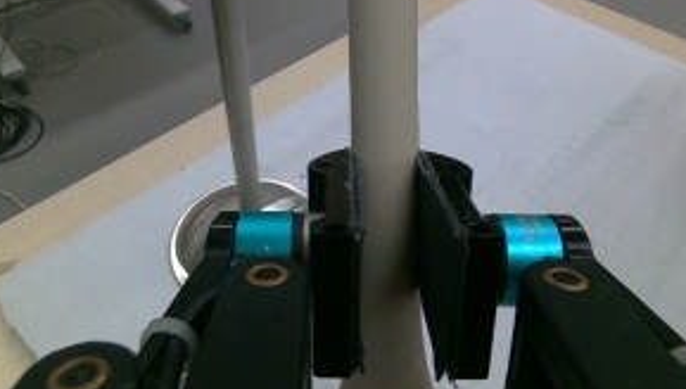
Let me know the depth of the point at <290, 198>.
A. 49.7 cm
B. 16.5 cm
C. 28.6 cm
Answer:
A
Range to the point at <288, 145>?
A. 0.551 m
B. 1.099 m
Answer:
A
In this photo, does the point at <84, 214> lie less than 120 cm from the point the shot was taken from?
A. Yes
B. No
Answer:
A
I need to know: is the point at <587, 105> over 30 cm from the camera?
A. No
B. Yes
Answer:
B
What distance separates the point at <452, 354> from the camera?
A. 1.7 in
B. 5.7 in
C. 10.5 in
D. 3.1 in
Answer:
D
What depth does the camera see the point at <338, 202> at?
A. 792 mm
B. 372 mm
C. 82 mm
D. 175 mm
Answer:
C
